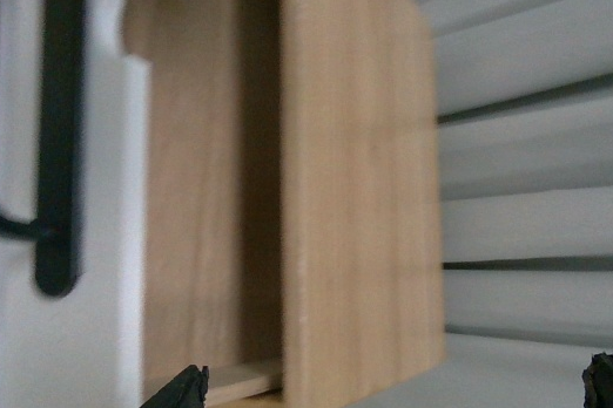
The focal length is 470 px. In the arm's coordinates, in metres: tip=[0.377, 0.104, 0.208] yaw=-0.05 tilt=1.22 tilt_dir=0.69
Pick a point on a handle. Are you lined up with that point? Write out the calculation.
Handle: pixel (58, 131)
Going straight down, the gripper lands at: (114, 358)
Error right in the picture ≈ 0.003 m
Error up in the picture ≈ 0.081 m
Picture right, in the arm's axes = (cos(yaw), sin(yaw)) = (cos(-0.05), sin(-0.05)) = (0.999, -0.050)
Picture up, in the arm's axes = (-sin(yaw), cos(yaw)) = (0.050, 0.999)
Move = error right · picture right + error up · picture up = 0.003 · (0.999, -0.050) + 0.081 · (0.050, 0.999) = (0.007, 0.081) m
Goal = tip + move = (0.377, 0.104) + (0.007, 0.081) = (0.384, 0.185) m
Distance to move = √(0.007² + 0.081²) = 0.081 m
Lined up (within 0.02 m)? 0.081 ≥ 0.02, so no
